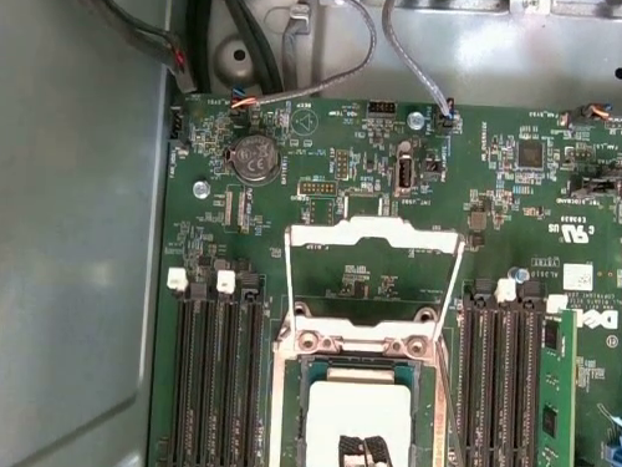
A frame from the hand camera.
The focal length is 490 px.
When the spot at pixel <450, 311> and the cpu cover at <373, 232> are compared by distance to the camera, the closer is the cpu cover at <373, 232>.
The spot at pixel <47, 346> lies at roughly 0.14 meters from the camera.
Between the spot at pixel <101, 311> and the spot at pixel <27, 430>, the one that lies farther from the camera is the spot at pixel <101, 311>.
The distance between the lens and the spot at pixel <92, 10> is 0.15 meters.
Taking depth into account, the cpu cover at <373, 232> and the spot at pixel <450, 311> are 0.07 meters apart.
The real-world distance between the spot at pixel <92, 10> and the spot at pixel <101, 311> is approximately 0.10 meters.
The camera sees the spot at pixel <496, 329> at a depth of 0.21 meters.
